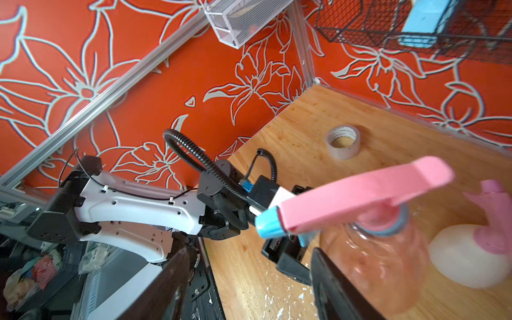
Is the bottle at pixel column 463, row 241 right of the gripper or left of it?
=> right
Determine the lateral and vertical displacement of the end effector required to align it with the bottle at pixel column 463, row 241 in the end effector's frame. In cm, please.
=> right 31.0 / down 13.4
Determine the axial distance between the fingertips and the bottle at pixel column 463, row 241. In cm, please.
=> 12.2
